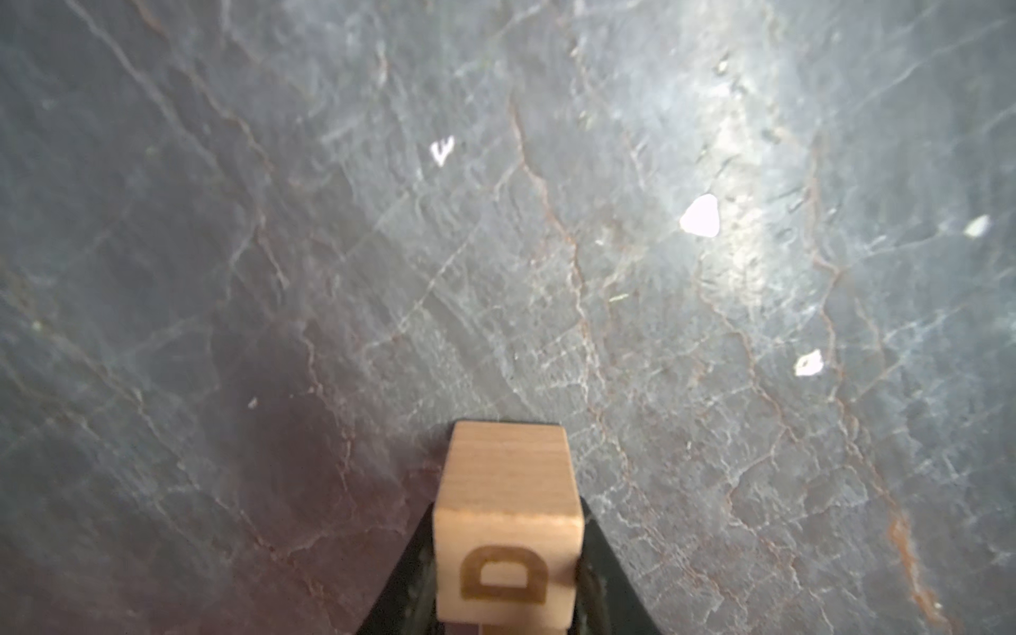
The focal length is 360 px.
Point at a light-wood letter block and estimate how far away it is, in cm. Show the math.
Position in the image: (509, 523)
Edges: (433, 519), (583, 529)
Size in the image = sqrt((583 - 433)^2 + (529 - 519)^2) = 150 px
Physical size: about 2.9 cm
Distance from the camera = focal length * physical size / size in the image = 360 * 2.9 / 150 = 7.0 cm
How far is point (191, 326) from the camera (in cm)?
9.0
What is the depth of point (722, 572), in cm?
11.5
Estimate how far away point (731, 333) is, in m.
0.090
